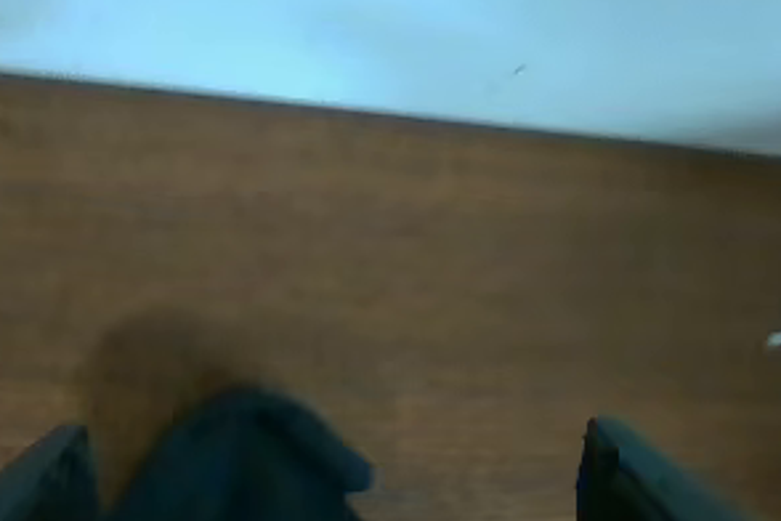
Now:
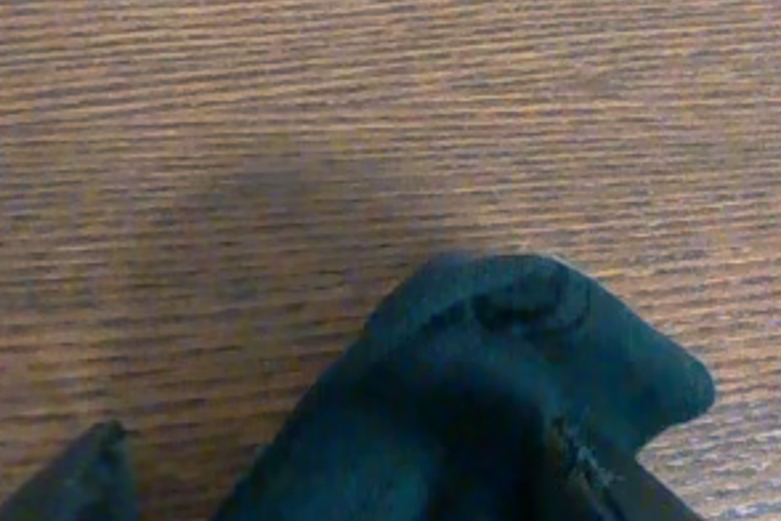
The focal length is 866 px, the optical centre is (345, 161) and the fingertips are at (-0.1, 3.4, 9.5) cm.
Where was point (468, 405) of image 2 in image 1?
[247, 459]
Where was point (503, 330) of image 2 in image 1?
[266, 426]
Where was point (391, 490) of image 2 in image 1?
[210, 490]
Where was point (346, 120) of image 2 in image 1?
[221, 306]
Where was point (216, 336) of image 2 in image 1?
[137, 406]
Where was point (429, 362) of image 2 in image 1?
[236, 431]
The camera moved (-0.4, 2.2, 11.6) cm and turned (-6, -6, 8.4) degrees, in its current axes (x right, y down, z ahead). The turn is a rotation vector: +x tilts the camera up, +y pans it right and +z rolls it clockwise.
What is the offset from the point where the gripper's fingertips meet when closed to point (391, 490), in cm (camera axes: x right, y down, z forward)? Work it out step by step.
Same point in image 1: (210, 490)
Lens distortion: small
With the camera's turn undone = (210, 490) rotated by (6, 6, -8.4) degrees = (345, 397)
Parallax in y = 397 − 490 = -93 px
Pixels from centre = 397 − 161 = 236 px
Depth = (focal length × move down − pixels from centre × move ahead) / parallax = (866 × 2.2 − 236 × 11.6) / (-93) = (1905.2 − 2737.6) / (-93) = -832.4 / (-93) = 9.0 cm
Right of the camera = (x − centre x) × depth / focal length = (391 − 345) × 9.0 / 866 = 0.5 cm
Down from the camera = (y − centre y) × depth / focal length = (490 − 161) × 9.0 / 866 = 3.4 cm
Offset = (right, down, depth) − fingertips = (0.5, 3.4, 9.0) − (-0.1, 3.4, 9.5) = (0.6, 0.0, -0.5) cm
Between the fingers? yes
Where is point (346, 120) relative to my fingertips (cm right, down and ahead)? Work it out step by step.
Same point in image 1: (221, 306)
Lens distortion: small
With the camera's turn undone = (221, 306) rotated by (6, 6, -8.4) degrees = (329, 223)
Parallax in y = 223 − 120 = 103 px
Pixels from centre = 223 − 161 = 62 px
Depth = (focal length × move down − pixels from centre × move ahead) / parallax = (866 × 2.2 − 62 × 11.6) / 103 = (1905.2 − 719.2) / 103 = 1186 / 103 = 11.5 cm
Right of the camera = (x − centre x) × depth / focal length = (346 − 345) × 11.5 / 866 = 0.0 cm
Down from the camera = (y − centre y) × depth / focal length = (120 − 161) × 11.5 / 866 = -0.5 cm
Offset = (right, down, depth) − fingertips = (0.0, -0.5, 11.5) − (-0.1, 3.4, 9.5) = (0.1, -3.9, 2.0) cm
Between the fingers? no
